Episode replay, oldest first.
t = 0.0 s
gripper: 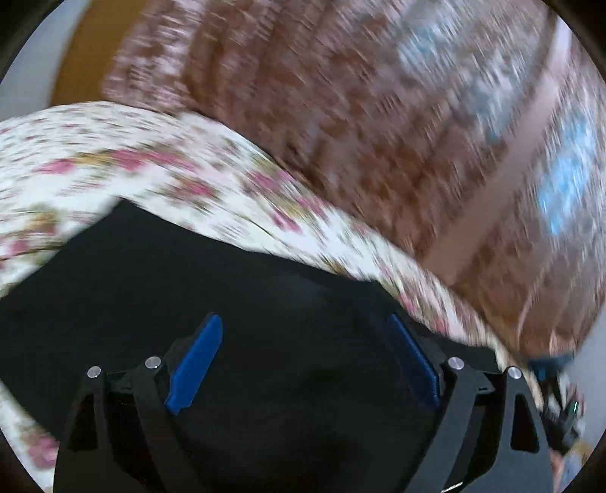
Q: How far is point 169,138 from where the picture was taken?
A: 37.0 cm
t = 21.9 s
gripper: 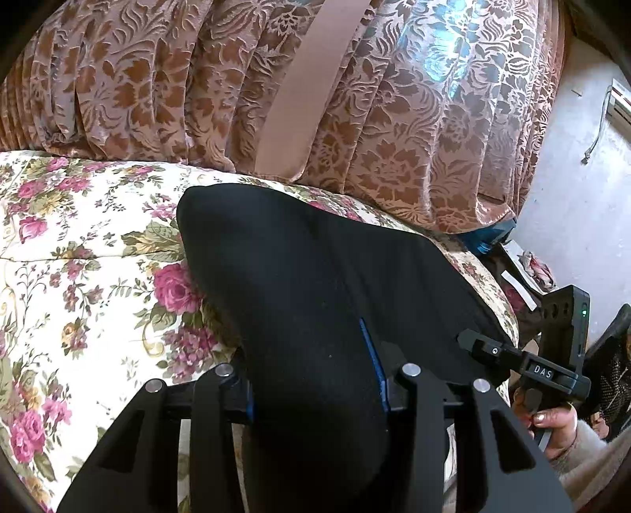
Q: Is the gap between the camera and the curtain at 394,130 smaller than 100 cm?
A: Yes
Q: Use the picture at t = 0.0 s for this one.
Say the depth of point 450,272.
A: 57.2 cm
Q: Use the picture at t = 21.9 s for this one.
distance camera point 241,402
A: 6.8 cm
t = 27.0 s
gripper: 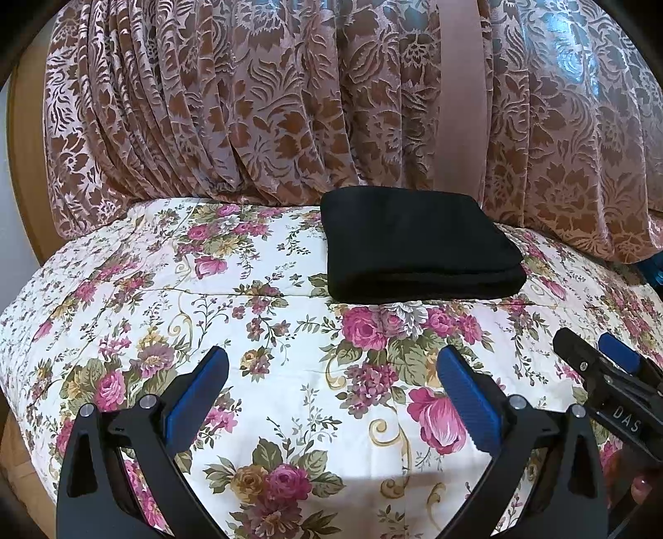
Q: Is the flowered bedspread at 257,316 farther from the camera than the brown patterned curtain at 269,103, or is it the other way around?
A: The brown patterned curtain
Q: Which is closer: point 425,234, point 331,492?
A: Point 331,492
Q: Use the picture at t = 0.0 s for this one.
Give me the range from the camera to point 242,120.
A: 49.0 cm
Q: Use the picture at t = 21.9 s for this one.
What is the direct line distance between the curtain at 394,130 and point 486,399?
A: 59.8 cm
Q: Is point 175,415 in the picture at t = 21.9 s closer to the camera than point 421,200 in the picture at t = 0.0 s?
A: Yes
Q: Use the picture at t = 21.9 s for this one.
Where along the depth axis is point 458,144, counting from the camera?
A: 49.2 cm
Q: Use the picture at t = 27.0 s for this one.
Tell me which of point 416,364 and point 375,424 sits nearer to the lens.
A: Point 375,424
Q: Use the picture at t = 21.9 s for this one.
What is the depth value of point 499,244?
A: 79.2 cm
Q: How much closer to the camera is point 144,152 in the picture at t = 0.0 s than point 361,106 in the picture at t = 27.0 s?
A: 11.3 cm
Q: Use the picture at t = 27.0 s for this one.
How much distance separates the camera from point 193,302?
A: 30.0 cm
